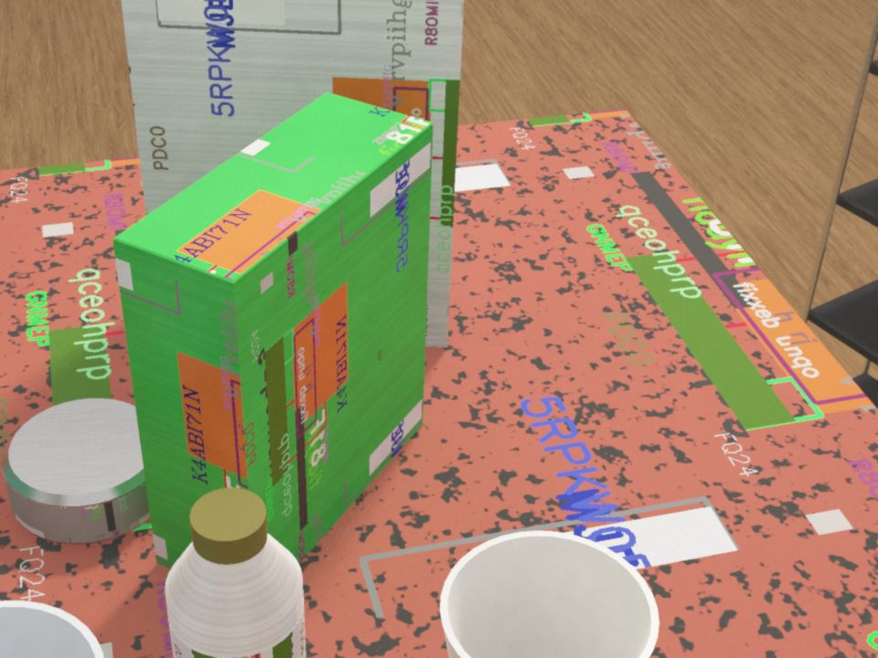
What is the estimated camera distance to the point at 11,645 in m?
0.518

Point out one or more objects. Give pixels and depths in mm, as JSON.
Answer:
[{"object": "box", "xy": [283, 322], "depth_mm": 574}, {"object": "bottle", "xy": [234, 585], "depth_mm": 514}]

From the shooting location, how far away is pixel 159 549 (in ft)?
2.162

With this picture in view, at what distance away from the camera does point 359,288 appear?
2.071 ft

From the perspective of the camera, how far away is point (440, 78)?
28.09 inches

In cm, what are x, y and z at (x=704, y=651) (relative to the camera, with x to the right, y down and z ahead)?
(12.9, 15.7, 63.4)

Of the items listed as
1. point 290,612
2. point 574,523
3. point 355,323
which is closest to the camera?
point 290,612

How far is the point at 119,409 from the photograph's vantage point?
711mm

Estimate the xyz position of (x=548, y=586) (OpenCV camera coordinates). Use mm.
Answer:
(50, 117, 590)

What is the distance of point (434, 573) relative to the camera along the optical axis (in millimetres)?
669

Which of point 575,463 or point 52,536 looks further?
point 575,463

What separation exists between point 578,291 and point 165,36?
32.8 centimetres

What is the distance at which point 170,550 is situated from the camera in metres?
0.654

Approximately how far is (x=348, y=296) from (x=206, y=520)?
0.152 meters

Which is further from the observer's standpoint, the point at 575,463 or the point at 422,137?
the point at 575,463

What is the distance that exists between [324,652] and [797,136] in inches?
100.85

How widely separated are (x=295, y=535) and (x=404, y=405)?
109 mm

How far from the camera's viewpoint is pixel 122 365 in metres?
0.799
